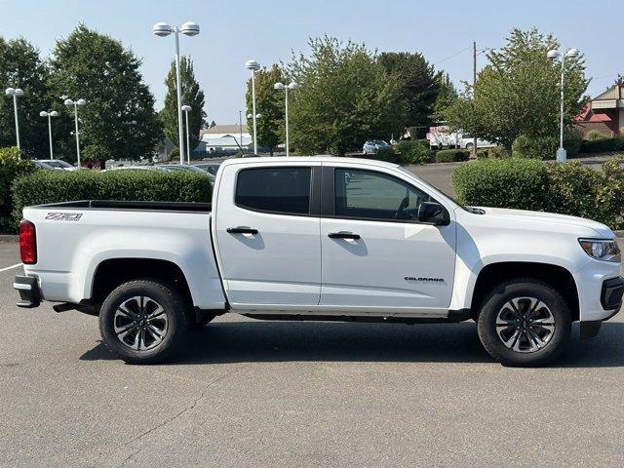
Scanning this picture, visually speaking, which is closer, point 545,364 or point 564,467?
point 564,467

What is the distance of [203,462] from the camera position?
4.27 meters

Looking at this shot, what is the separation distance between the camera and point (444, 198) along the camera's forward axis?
6.16 m

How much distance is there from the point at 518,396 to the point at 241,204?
2.83m

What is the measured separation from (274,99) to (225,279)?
69.4 m

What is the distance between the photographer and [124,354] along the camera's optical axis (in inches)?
249

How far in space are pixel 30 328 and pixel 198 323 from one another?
6.88 ft

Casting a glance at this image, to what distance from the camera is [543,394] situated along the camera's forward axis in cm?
545

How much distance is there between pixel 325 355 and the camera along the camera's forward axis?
6672mm

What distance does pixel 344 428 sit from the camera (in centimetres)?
478

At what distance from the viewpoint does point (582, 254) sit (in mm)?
5988

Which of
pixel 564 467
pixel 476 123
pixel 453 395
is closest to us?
pixel 564 467

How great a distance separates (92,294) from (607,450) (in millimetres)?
4420

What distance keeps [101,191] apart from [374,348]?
10057 mm

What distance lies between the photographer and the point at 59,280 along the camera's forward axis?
20.9ft

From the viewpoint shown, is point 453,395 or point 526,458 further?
point 453,395

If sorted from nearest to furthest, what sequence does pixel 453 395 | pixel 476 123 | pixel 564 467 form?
pixel 564 467
pixel 453 395
pixel 476 123

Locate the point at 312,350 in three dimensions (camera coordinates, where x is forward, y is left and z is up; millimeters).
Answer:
(6867, -5, -1140)

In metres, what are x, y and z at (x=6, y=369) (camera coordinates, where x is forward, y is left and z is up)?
(6.34, 2.76, -1.22)

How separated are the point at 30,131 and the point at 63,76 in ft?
23.0

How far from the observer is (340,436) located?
4641 millimetres

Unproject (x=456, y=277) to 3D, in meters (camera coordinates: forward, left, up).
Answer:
(6.05, -1.25, -0.37)

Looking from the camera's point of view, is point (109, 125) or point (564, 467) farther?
point (109, 125)
